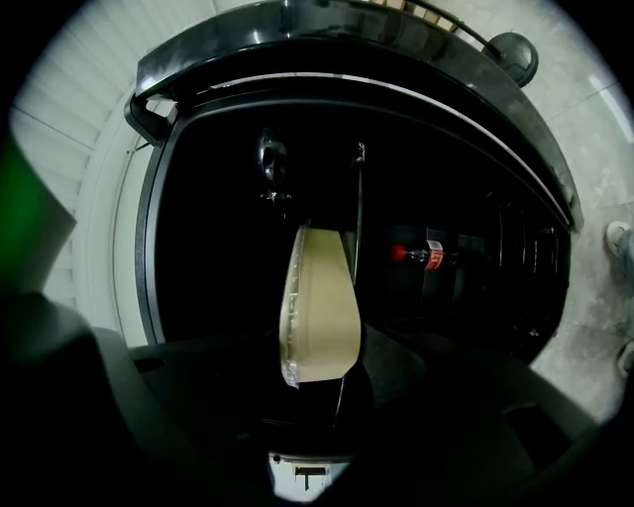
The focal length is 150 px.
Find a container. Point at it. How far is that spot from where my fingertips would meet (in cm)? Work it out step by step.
Where the fingertips would meet: pixel (309, 321), depth: about 10.7 cm
Container: pixel (319, 308), depth: about 9.0 cm
Forward = object depth - fingertip depth = 9.0 - 10.7 = -1.7 cm
Right of the fingertips: about 0.7 cm
Down from the fingertips: about -1.8 cm
Straight-line distance = sqrt(forward^2 + right^2 + down^2) = sqrt((-1.7)^2 + 0.7^2 + (-1.8)^2) = 2.6 cm
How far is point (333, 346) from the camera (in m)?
0.08
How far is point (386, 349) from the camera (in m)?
0.07
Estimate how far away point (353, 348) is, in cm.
8.2
